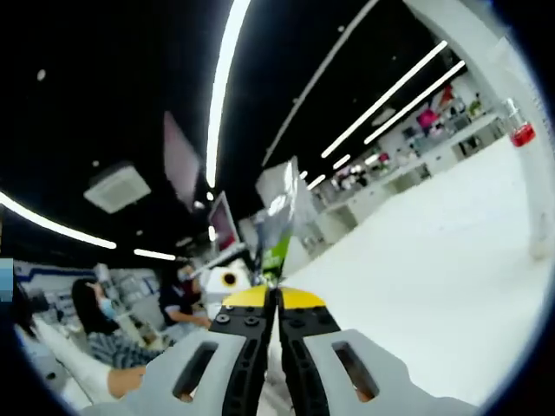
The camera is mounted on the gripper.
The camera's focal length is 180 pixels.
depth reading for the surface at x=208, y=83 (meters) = 1.83
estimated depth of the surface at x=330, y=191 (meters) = 4.83
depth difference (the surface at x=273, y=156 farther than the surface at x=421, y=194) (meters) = 4.04
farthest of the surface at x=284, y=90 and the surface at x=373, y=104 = surface at x=373, y=104
